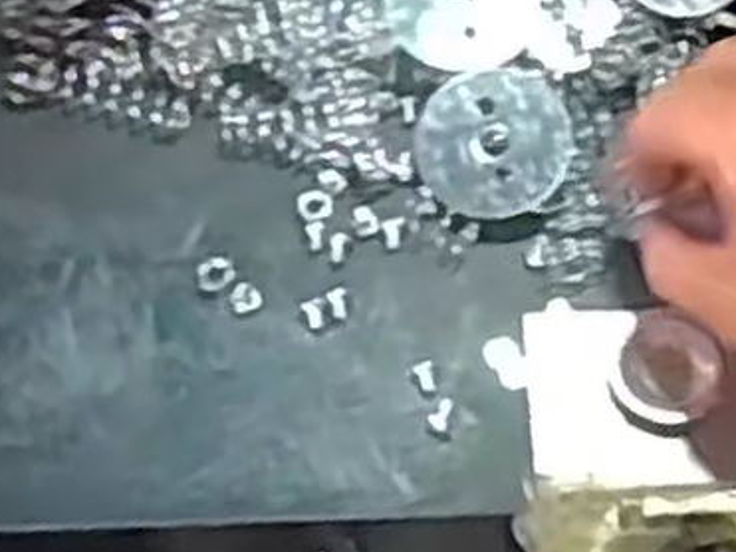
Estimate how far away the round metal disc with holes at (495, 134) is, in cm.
45.3
